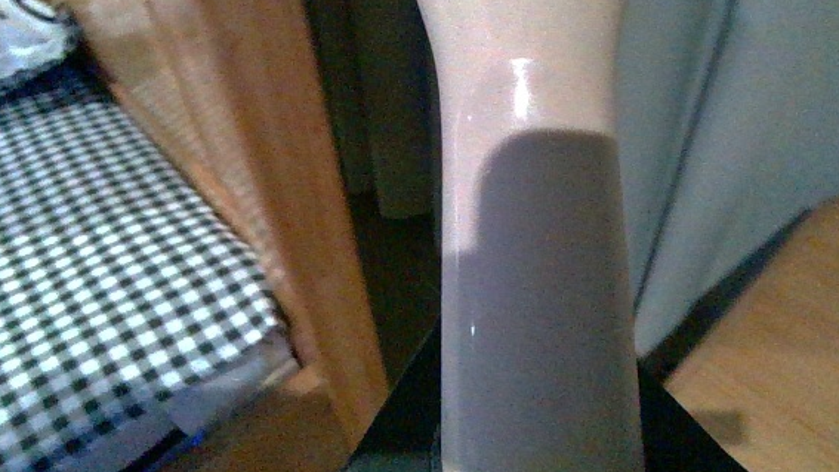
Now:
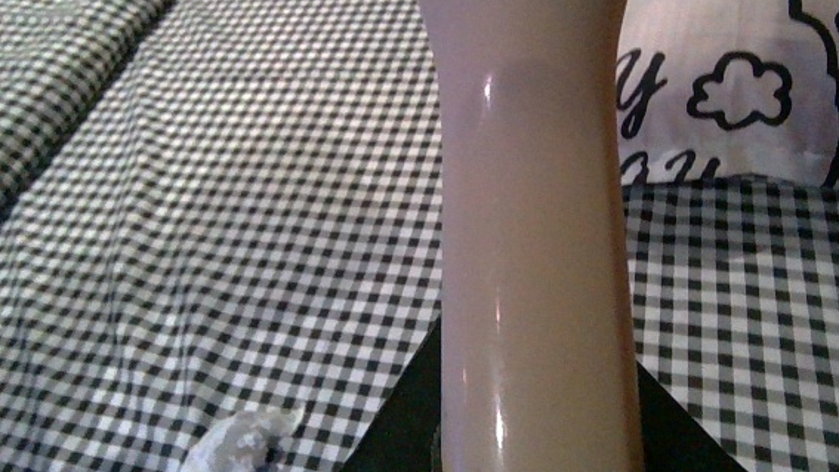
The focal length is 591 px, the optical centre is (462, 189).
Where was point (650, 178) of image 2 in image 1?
hidden
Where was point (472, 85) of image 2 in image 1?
moved
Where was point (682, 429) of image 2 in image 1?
on the gripper
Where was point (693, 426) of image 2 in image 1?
on the gripper
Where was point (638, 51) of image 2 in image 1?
hidden
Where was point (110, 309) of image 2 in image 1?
out of view
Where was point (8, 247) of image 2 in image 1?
out of view
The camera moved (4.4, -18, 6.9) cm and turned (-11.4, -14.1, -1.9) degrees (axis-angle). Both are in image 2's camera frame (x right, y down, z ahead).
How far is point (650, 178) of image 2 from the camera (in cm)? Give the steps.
In image 1: hidden, so can't triangulate
Depth ≈ 46.9 cm
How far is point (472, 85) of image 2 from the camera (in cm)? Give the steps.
In image 1: it moved, so can't triangulate
Depth ≈ 7.7 cm
